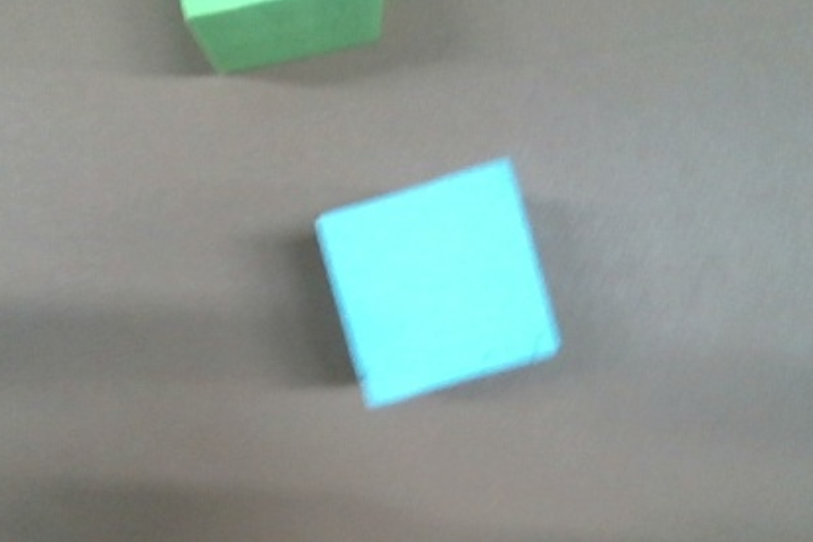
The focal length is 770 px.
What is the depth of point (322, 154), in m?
0.279
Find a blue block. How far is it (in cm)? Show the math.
Position in the image: (435, 276)
Edges: (340, 311), (536, 255)
Size in the image = √((536 − 340)² + (311 − 255)²) = 204 px
Real size ≈ 5.9 cm
Depth = focal length × real size / size in the image = 770 × 5.9 / 204 = 22.3 cm
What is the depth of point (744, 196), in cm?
27.8
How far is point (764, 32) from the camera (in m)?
0.273
